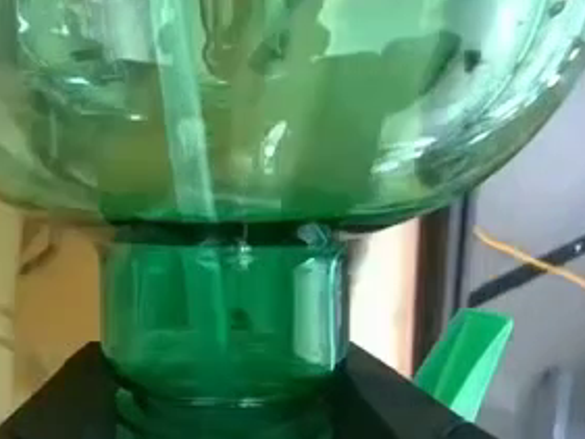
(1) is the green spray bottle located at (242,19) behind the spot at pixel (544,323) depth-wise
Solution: No
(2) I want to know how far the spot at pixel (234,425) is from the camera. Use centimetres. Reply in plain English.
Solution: Approximately 8.0 cm.
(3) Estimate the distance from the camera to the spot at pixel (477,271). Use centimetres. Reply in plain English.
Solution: Roughly 201.3 cm.
